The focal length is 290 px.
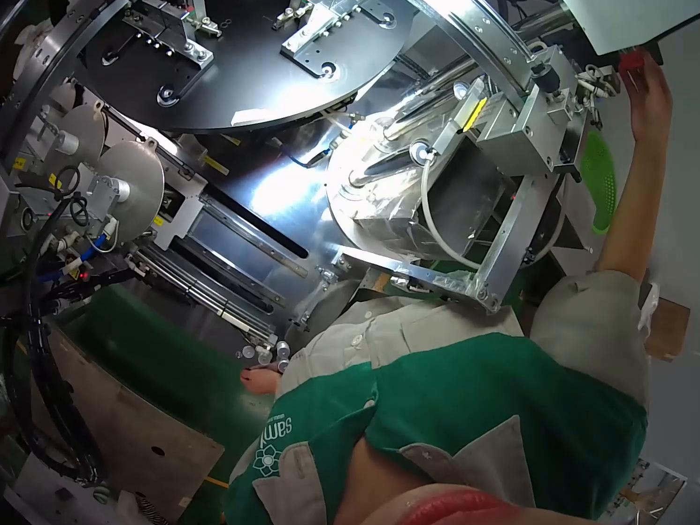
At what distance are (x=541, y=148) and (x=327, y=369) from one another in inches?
11.28

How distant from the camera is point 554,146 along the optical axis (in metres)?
0.196

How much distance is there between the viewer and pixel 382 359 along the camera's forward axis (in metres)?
0.268

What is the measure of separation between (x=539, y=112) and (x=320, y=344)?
0.327m

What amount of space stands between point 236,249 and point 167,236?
615 mm

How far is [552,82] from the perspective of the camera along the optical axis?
0.552ft

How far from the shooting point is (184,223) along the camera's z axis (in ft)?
1.607

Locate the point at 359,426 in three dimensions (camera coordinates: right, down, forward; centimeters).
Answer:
(0.6, 13.0, 20.3)

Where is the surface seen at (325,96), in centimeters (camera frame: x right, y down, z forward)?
(-3.1, -19.1, 29.4)

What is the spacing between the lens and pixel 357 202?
0.626 metres

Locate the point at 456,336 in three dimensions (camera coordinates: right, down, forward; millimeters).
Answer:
(100, 70, 255)

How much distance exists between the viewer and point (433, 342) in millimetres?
258

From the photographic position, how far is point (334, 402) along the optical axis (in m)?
0.237

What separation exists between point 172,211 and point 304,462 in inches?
19.73

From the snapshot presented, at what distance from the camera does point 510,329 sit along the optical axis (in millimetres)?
258

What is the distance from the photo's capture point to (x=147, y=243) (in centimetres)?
52.1

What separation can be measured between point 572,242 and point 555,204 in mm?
100
